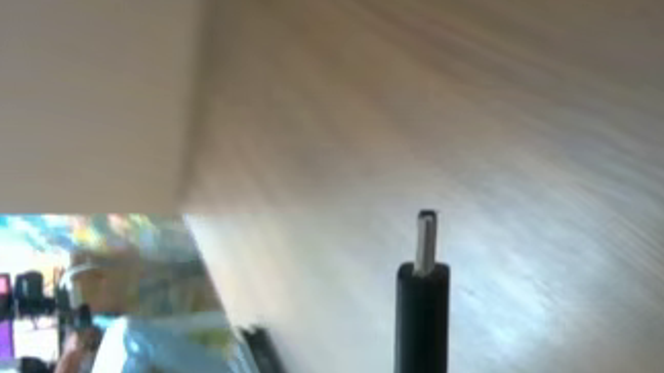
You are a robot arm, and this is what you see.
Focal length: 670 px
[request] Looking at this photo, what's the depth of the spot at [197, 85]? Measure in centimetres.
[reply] That's 86.0 centimetres.
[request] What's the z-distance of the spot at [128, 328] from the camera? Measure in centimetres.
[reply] Roughly 197.8 centimetres.
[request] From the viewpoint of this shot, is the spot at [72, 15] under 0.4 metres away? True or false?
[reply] False
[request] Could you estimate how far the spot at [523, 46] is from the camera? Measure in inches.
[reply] It's about 11.9 inches away.
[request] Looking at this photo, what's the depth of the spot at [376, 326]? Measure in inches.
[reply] About 17.0 inches from the camera.
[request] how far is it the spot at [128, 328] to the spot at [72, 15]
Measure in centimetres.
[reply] It comes to 135.3 centimetres.
